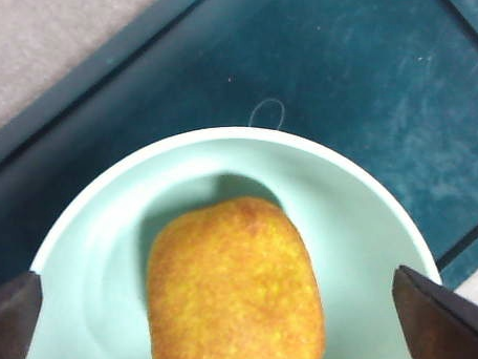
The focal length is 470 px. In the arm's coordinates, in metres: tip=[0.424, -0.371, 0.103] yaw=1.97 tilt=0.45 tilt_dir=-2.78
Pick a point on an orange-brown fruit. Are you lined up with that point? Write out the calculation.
Orange-brown fruit: pixel (236, 303)
Going straight down, the gripper lands at: (221, 270)
Gap right in the image ~ 0.003 m
Gap up in the image ~ -0.010 m
Image right, in the arm's axes = (cos(yaw), sin(yaw)) = (cos(1.97), sin(1.97)) = (-0.389, 0.921)
Image up, in the arm's axes = (-sin(yaw), cos(yaw)) = (-0.921, -0.389)
Move = gap right * image right + gap up * image up = 0.003 * (-0.389, 0.921) + (-0.010) * (-0.921, -0.389) = (0.008, 0.007) m
Target = tip + move = (0.424, -0.371) + (0.008, 0.007) = (0.432, -0.364) m
Distance to move = sqrt(0.008**2 + 0.007**2) = 0.011 m
Lined up (within 0.02 m)? 0.011 < 0.02, so yes
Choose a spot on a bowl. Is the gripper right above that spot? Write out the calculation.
Bowl: pixel (86, 261)
Going straight down, the gripper lands at: (221, 270)
Gap right in the image ~ -0.048 m
Gap up in the image ~ 0.001 m
Image right, in the arm's axes = (cos(yaw), sin(yaw)) = (cos(1.97), sin(1.97)) = (-0.389, 0.921)
Image up, in the arm's axes = (-sin(yaw), cos(yaw)) = (-0.921, -0.389)
Move = gap right * image right + gap up * image up = -0.048 * (-0.389, 0.921) + 0.001 * (-0.921, -0.389) = (0.018, -0.045) m
Target = tip + move = (0.424, -0.371) + (0.018, -0.045) = (0.442, -0.416) m
Distance to move = sqrt(0.018**2 + (-0.045)**2) = 0.048 m
Lined up (within 0.02 m)? 0.048 >= 0.02, so no
